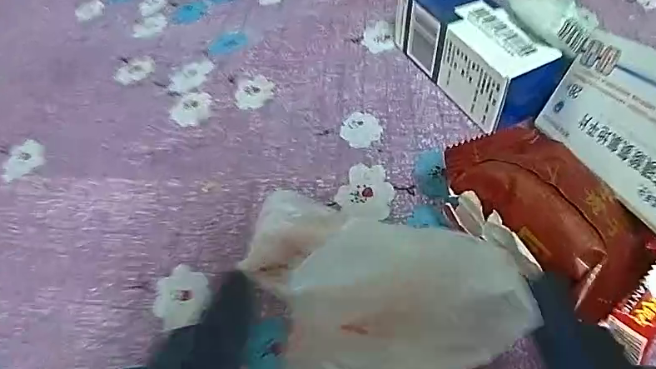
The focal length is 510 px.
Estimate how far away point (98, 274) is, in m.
0.163
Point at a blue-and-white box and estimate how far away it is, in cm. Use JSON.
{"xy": [499, 75], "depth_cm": 20.0}
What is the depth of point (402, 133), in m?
0.219
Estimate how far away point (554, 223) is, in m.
0.145
